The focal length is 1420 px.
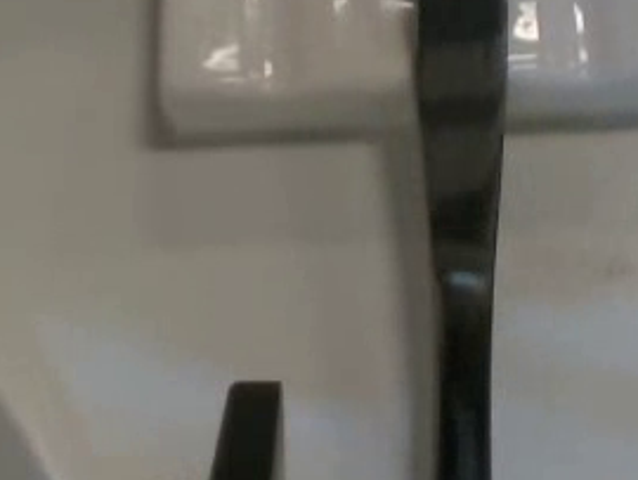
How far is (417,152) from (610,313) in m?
0.046

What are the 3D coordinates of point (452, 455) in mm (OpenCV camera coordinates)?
(23, 37, 248)

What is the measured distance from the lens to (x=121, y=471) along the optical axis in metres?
0.254

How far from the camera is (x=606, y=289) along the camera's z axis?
0.261 m

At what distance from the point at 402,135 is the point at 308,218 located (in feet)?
0.078

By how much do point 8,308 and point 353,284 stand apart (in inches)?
2.47

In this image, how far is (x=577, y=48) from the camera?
253 millimetres

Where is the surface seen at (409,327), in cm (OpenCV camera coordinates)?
(1.7, 1.6, 26.0)

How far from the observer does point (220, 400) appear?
0.843 feet

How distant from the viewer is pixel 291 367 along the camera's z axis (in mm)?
258

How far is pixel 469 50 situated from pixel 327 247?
46mm

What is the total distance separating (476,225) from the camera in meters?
0.251

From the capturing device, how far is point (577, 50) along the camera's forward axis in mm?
253

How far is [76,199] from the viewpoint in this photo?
0.265 meters

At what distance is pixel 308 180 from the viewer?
0.265 m

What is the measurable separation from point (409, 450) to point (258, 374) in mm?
30

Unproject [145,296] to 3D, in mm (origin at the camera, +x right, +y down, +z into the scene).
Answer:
(-32, 10, 261)

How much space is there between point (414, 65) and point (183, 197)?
0.050 meters
